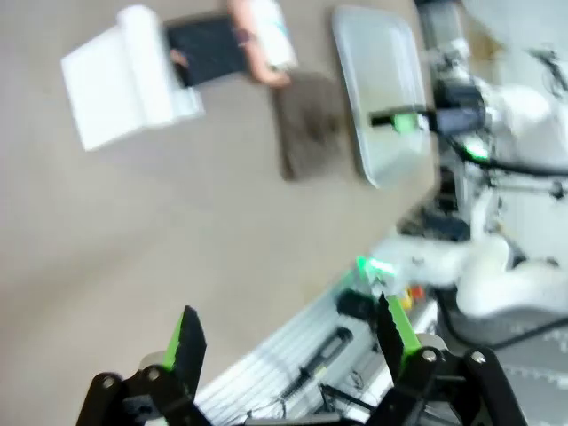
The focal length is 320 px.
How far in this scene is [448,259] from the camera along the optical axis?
829 mm

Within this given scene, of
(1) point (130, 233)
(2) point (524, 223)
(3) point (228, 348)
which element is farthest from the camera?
(2) point (524, 223)

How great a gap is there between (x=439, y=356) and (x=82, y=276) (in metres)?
0.328

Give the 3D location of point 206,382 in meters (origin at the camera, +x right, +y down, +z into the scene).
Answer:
(-0.120, 0.217, 0.411)

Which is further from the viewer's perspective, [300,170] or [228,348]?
[300,170]

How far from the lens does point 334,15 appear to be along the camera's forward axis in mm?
494

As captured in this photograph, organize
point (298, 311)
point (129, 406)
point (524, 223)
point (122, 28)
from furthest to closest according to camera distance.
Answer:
point (524, 223) → point (298, 311) → point (122, 28) → point (129, 406)

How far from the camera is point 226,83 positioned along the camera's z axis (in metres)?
0.380

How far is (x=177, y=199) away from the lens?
1.170ft

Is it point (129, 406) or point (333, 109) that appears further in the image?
point (333, 109)

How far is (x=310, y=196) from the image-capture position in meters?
0.520

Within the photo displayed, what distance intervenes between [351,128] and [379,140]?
10.6 centimetres

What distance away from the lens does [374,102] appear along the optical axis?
24.86 inches

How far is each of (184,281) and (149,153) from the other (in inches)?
6.22

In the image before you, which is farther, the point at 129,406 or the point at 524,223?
the point at 524,223

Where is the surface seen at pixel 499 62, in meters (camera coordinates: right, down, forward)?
(2.276, -1.822, 2.637)

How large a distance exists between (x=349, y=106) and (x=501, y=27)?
135.56 inches

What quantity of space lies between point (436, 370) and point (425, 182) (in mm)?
884

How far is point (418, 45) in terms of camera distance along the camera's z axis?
0.774 m

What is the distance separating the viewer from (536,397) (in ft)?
6.427

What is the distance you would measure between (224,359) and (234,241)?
0.173 meters

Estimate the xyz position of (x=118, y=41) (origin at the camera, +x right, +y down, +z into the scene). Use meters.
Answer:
(-0.152, -0.167, 0.221)

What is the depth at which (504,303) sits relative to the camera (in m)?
0.644
